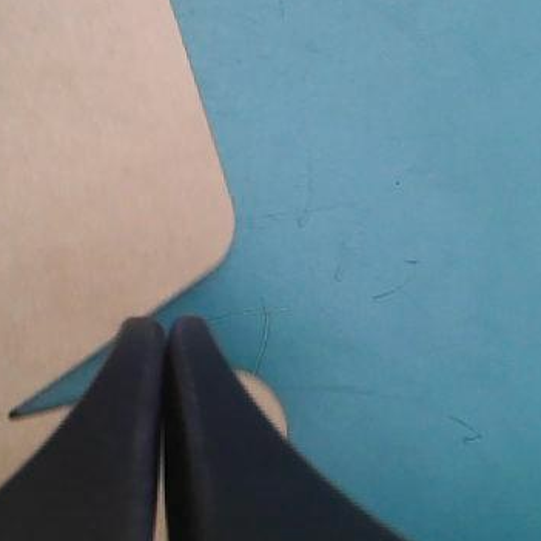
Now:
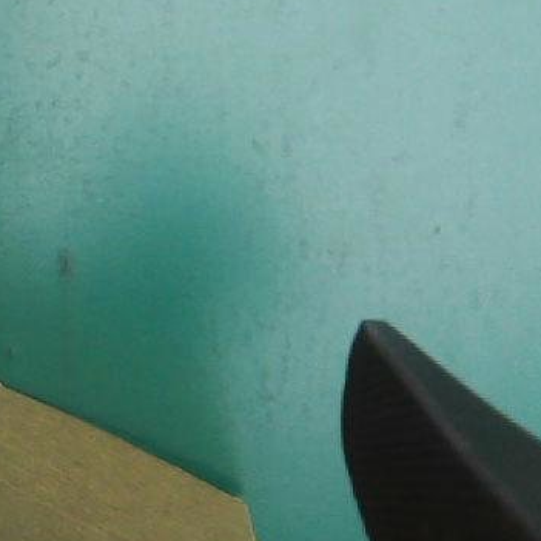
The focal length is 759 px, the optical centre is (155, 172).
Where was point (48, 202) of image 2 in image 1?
out of view
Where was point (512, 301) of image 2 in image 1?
out of view
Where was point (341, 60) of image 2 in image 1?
out of view
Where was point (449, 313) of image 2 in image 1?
out of view
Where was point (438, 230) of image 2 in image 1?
out of view
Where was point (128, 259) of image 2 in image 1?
out of view
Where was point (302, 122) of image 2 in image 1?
out of view
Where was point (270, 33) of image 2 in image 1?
out of view
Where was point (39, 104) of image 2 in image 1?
out of view
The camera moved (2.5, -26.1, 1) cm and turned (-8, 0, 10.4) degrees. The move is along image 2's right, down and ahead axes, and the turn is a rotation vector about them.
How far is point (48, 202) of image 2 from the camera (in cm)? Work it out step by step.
Same point in image 1: out of view, so can't triangulate
Estimated depth ~ 27.3 cm
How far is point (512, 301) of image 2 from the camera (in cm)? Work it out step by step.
Same point in image 1: out of view, so can't triangulate
Estimated depth ~ 26.8 cm
